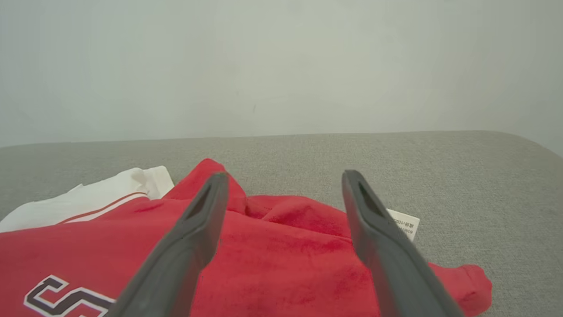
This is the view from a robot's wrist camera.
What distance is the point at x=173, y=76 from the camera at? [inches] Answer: About 25.0 inches.
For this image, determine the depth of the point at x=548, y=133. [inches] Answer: About 23.4 inches.
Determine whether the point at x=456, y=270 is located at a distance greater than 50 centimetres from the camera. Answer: Nope.
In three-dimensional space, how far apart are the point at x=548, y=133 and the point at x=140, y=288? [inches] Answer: About 32.5 inches.
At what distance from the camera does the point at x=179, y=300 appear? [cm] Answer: About 6.8 centimetres.
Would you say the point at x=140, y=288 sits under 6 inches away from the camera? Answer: Yep.
